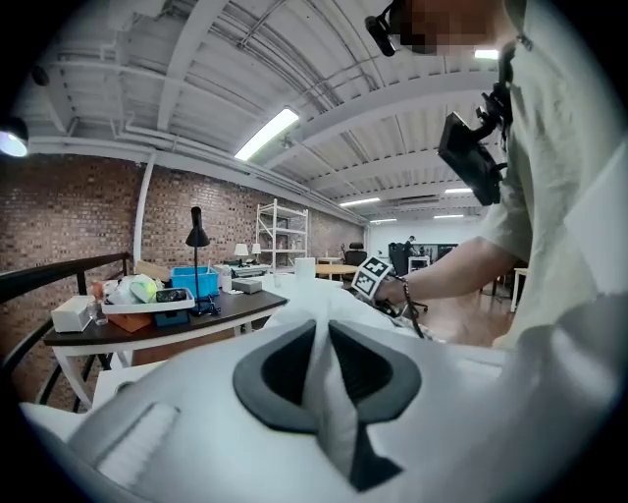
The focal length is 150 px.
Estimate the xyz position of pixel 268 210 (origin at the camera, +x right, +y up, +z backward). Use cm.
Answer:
(-104.3, 78.0, -296.7)

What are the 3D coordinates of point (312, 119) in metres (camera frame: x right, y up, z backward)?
(-0.088, 1.929, -1.819)

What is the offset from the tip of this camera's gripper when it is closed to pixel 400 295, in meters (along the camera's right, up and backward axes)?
(0.195, -0.063, -0.221)

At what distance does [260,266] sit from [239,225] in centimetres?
105.5

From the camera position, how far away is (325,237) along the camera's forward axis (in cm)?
505.2

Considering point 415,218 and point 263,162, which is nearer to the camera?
point 263,162

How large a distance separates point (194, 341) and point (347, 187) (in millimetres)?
4778

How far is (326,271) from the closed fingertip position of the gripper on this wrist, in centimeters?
199.0

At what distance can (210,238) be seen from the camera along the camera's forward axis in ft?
7.60

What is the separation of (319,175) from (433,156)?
262.7cm

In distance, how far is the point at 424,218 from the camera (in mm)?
4655

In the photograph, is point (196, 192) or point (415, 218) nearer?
point (196, 192)

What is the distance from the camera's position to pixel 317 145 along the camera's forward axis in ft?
8.10

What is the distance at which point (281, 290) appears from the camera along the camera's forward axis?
40.53 inches

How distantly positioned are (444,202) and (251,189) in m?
5.91

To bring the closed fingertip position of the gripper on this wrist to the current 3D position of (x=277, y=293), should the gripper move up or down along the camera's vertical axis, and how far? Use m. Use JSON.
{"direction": "down", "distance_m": 0.253}

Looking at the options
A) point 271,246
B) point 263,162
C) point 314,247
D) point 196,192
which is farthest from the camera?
point 314,247

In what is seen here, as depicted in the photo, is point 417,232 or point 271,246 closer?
point 271,246

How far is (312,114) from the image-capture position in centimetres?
173.5

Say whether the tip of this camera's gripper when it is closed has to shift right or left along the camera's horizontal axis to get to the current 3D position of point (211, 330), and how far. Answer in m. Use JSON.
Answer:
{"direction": "left", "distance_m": 0.475}

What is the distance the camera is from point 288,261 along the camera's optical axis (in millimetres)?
3728

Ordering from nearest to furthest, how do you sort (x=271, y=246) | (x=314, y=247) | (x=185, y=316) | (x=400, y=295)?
(x=400, y=295) → (x=185, y=316) → (x=271, y=246) → (x=314, y=247)

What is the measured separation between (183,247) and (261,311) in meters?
2.29

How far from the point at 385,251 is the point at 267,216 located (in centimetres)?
445.5

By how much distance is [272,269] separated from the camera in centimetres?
264.1

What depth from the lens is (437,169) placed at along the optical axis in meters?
2.77

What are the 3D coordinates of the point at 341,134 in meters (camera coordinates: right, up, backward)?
(0.400, 1.935, -2.149)
